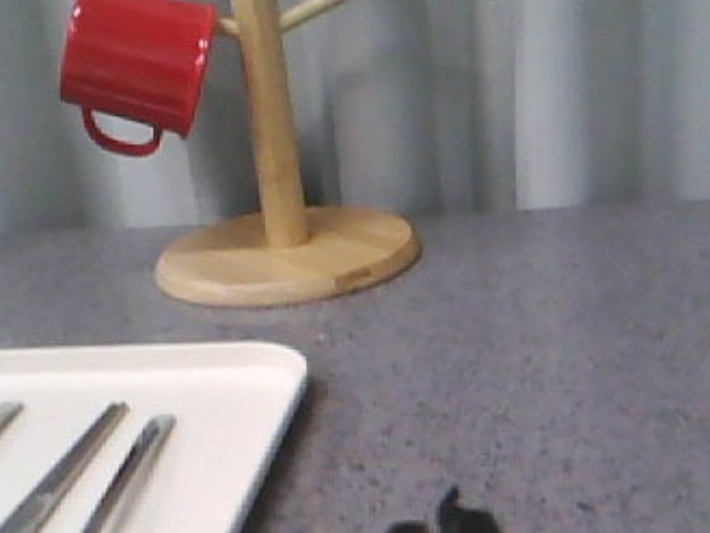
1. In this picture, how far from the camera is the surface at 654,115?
About 25.7 inches.
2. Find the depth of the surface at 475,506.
About 14.0 inches.
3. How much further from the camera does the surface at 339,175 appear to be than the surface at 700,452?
About 12.7 inches.
